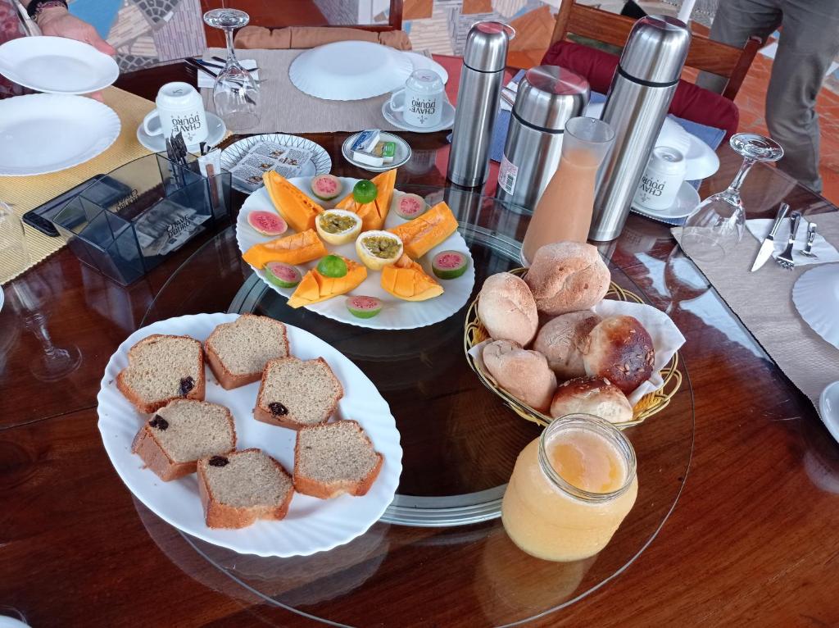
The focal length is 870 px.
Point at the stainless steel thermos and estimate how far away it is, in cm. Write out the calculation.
Location: (637, 114)
Opposite edges: (601, 240), (665, 16)
Span in the image = sqrt((665 - 601)^2 + (240 - 16)^2) = 233 px
True span: about 28.1 cm
Depth = focal length * true span / span in the image = 870 * 28.1 / 233 = 104.9 cm
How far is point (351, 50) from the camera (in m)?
1.42
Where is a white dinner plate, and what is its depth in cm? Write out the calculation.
Location: (252, 432)
Opposite edges: (99, 410), (393, 488)
Span in the image = sqrt((393 - 99)^2 + (488 - 410)^2) = 304 px
True span: about 28.7 cm
Depth = focal length * true span / span in the image = 870 * 28.7 / 304 = 82.1 cm
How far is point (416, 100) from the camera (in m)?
1.28
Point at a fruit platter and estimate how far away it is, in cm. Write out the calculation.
Location: (356, 249)
Opposite edges: (239, 217), (474, 283)
Span in the image = sqrt((474 - 239)^2 + (283 - 217)^2) = 244 px
True span: about 29.3 cm
Depth = focal length * true span / span in the image = 870 * 29.3 / 244 = 104.5 cm
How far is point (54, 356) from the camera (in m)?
0.93
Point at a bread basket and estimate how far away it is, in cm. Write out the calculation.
Location: (542, 419)
Opposite edges: (463, 347), (678, 389)
Span in the image = sqrt((678 - 463)^2 + (389 - 347)^2) = 219 px
True span: about 22.9 cm
Depth = focal length * true span / span in the image = 870 * 22.9 / 219 = 91.0 cm
